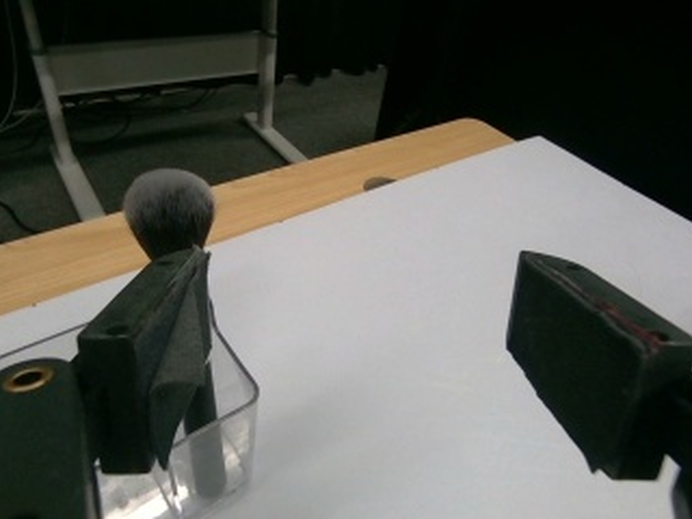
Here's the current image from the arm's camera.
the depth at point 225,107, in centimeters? 205.2 cm
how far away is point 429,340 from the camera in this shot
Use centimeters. 34.6 cm
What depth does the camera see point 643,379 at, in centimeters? 6.9 cm
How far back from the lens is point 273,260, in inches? 14.9 in
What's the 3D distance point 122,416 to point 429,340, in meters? 0.296 m
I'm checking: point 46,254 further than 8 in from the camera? Yes
